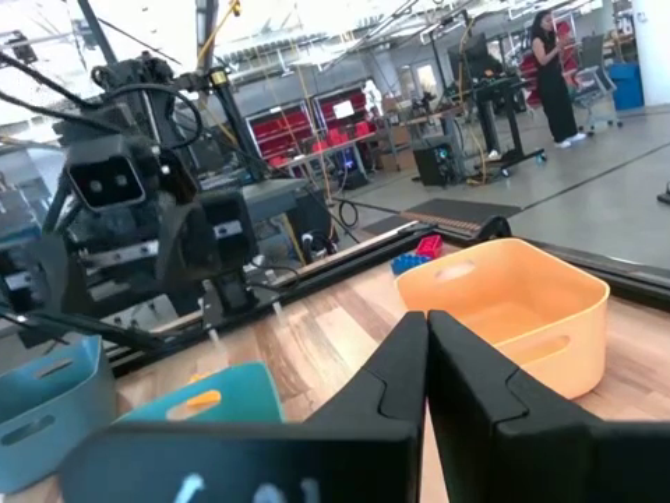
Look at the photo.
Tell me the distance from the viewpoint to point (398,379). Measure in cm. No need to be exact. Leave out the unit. 7
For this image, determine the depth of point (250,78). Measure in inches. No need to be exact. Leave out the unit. 190
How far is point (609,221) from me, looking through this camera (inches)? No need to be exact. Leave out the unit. 112
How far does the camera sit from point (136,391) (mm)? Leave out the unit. 646
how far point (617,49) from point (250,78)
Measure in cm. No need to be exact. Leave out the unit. 407
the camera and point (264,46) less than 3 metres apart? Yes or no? no
